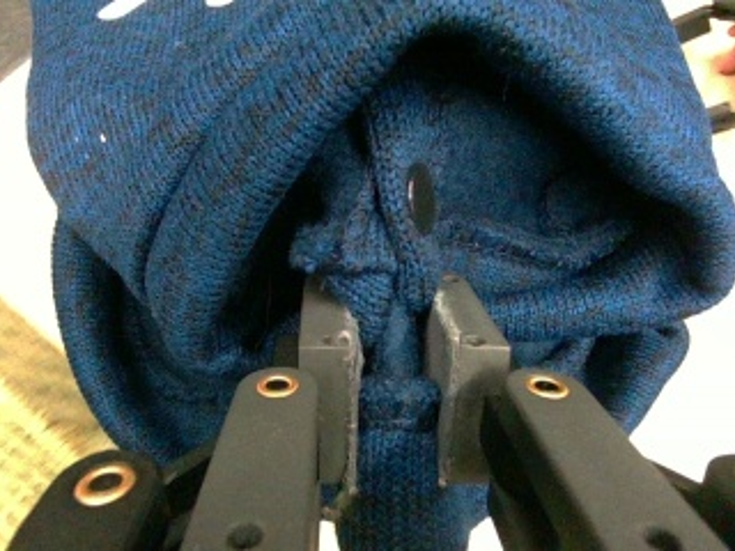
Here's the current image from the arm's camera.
please estimate depth for point <423, 221>
About 9.2 centimeters.

Given 14 centimeters, is point <584, 425> nearer the camera than that? (Y/N)
Y

Find the depth of point <681, 260>.
Estimated at 10.3 centimeters.

Point <494, 283> — depth?
It's 10.8 centimeters away.

